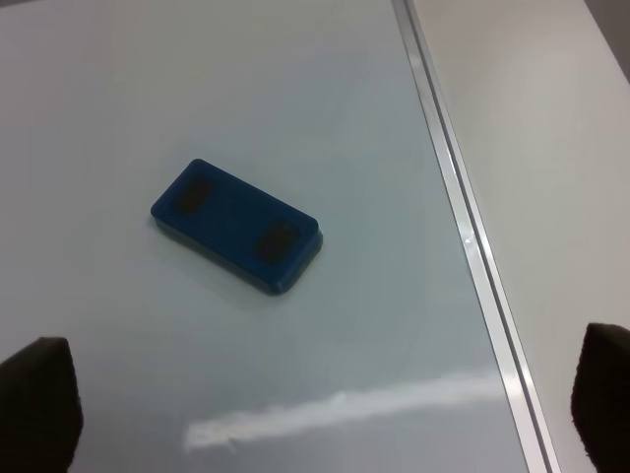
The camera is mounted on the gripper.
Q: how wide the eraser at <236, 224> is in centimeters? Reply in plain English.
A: I'd estimate 5.6 centimetres.
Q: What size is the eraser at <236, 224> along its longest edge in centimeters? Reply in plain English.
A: Looks like 11.3 centimetres.
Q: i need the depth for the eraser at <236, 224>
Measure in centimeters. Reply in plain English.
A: Its depth is about 39.5 centimetres.
